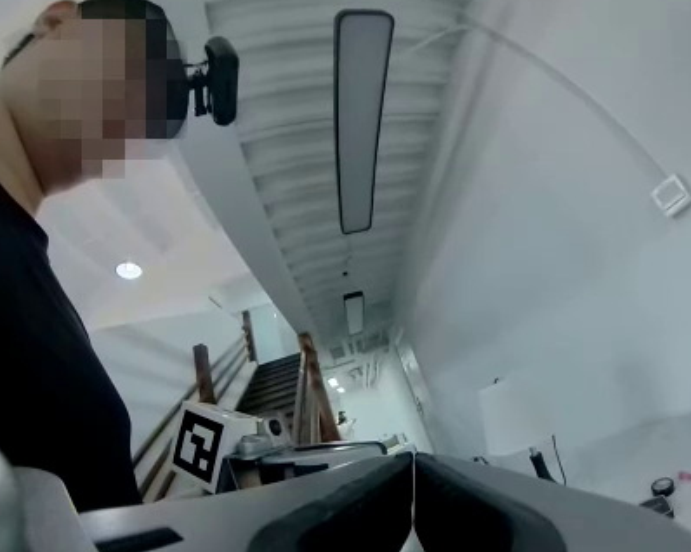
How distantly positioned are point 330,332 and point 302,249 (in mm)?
2081

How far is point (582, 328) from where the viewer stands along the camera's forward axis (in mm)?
710

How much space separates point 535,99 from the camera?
75.6 centimetres

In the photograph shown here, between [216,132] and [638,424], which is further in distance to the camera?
[216,132]

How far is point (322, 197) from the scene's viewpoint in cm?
192.3

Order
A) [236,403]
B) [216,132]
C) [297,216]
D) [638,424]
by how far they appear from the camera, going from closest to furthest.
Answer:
[638,424] < [216,132] < [297,216] < [236,403]

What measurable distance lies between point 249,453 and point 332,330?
12.908 feet

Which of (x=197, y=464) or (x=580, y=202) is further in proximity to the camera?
(x=580, y=202)

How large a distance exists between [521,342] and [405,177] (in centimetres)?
142.0

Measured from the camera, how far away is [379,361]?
4637 millimetres

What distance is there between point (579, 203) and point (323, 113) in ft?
4.352

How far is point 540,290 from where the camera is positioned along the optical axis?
3.044ft

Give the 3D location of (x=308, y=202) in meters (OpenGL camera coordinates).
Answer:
(-0.274, 0.528, -1.941)

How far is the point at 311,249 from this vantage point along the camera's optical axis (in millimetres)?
2389

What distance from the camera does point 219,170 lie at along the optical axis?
135.2cm

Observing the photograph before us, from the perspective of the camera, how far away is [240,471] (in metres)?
0.180

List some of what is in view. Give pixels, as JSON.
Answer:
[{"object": "jar", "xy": [658, 488]}]

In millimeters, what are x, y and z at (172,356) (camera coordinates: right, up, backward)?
(-2031, -833, -2819)
